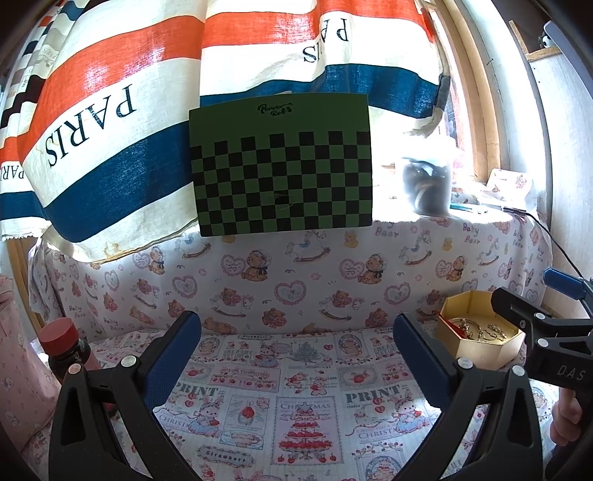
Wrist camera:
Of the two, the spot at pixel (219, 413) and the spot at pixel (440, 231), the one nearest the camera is the spot at pixel (219, 413).
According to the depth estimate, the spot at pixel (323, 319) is 10.8 inches from the camera.
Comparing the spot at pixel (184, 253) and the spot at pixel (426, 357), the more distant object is the spot at pixel (184, 253).
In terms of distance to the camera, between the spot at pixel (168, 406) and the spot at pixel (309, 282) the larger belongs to the spot at pixel (309, 282).
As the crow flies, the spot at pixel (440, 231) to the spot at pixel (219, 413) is 12.1 inches.
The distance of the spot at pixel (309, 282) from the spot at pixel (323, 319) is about 2.2 inches.
